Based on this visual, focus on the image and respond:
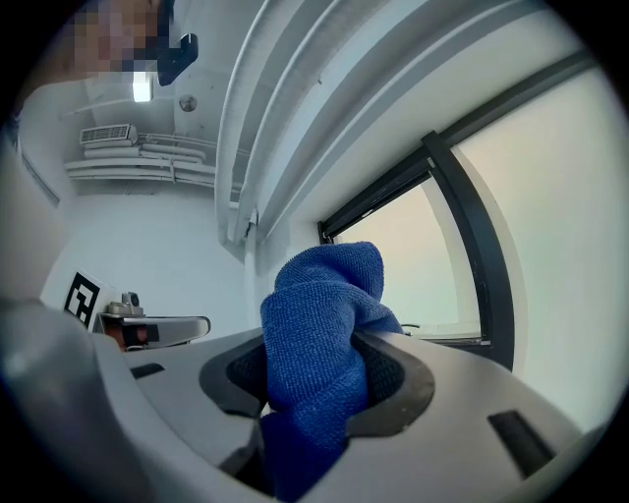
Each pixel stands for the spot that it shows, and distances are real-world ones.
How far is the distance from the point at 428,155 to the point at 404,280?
2.042ft

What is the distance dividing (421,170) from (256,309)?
158.1 centimetres

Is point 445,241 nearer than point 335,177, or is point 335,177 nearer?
point 445,241

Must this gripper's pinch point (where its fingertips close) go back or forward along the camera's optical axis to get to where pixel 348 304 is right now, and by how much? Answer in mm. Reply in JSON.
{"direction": "back", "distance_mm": 26}

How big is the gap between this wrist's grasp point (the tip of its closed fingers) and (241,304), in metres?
1.912

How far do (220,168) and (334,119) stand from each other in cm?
72.5

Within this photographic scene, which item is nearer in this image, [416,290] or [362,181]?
[416,290]

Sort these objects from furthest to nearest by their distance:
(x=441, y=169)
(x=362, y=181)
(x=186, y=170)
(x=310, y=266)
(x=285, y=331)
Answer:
(x=186, y=170) > (x=362, y=181) > (x=441, y=169) > (x=310, y=266) > (x=285, y=331)

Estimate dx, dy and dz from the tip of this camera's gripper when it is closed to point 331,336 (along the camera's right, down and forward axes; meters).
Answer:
(0.015, -0.010, -0.038)

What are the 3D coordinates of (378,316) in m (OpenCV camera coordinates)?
(0.043, 0.044, 0.091)

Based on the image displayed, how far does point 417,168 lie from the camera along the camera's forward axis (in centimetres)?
55.2

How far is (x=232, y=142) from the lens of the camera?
2.075 feet

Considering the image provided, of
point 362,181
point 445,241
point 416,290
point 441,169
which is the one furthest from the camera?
point 362,181

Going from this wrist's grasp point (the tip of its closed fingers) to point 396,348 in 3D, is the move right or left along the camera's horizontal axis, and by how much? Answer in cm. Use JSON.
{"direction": "right", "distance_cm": 4.8}

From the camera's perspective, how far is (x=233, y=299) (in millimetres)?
1646

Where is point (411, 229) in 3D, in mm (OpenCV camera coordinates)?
(490, -114, 680)

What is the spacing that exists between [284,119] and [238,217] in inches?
39.09

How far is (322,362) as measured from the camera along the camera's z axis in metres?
0.064

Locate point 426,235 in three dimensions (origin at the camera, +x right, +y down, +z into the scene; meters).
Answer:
(0.529, -0.078, 0.614)

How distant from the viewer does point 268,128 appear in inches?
23.26

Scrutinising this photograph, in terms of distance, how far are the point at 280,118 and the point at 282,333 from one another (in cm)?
83.2

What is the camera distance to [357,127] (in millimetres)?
520

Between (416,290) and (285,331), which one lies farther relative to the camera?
(416,290)

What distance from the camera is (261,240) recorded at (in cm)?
183.9

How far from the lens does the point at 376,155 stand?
2.005ft

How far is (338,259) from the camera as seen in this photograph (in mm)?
99

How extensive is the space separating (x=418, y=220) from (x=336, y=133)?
0.641 metres
